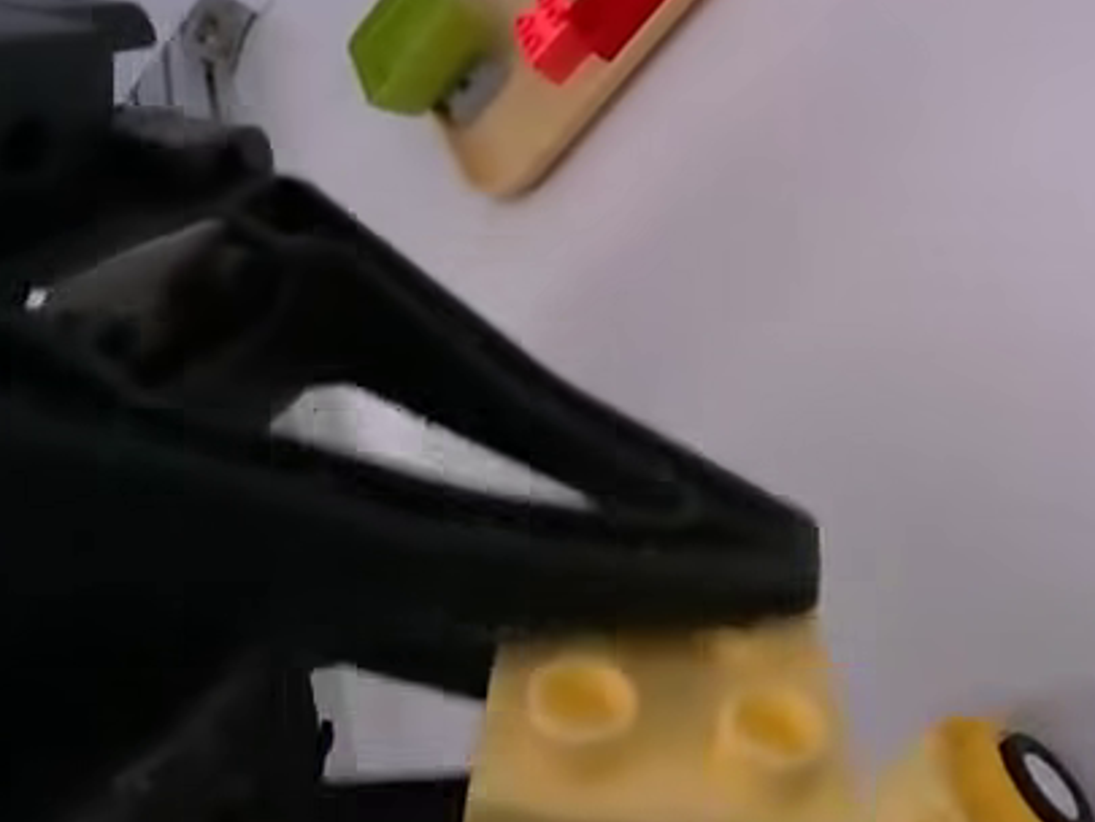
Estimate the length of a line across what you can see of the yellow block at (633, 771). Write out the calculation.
Actual size ≈ 2.9 cm
Edges: (471, 771), (850, 771)
Apparent size = 850 - 471 = 379 px
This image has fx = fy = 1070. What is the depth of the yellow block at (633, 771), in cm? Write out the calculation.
Distance from the camera = focal length × actual size / apparent size = 1070 × 2.9 / 379 = 8.2 cm
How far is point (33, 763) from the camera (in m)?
0.084
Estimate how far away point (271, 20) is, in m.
0.744
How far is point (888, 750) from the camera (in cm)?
27.7
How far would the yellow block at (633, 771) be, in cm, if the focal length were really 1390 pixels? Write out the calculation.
Distance from the camera = focal length × actual size / apparent size = 1390 × 2.9 / 379 = 10.6 cm
